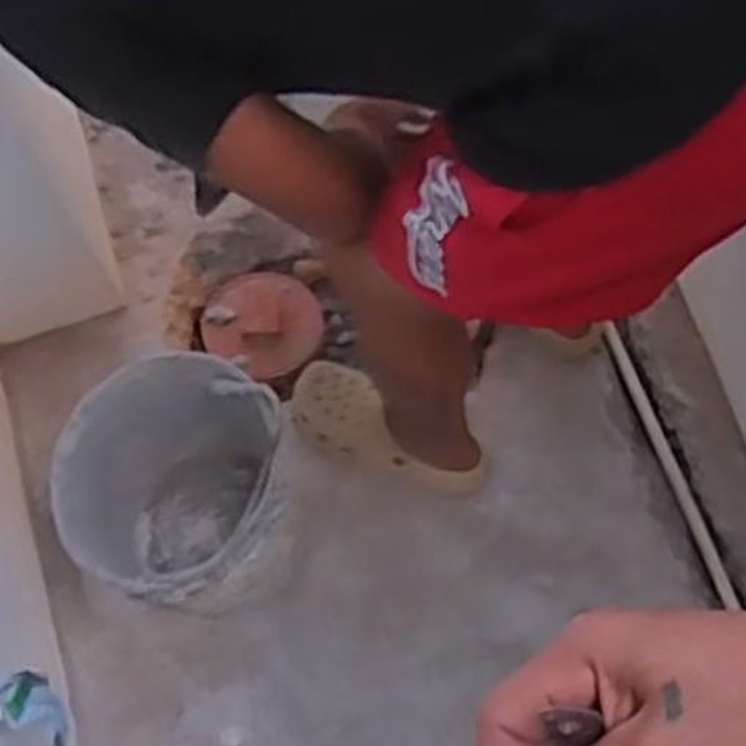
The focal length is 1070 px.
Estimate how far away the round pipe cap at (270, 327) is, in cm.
159.8
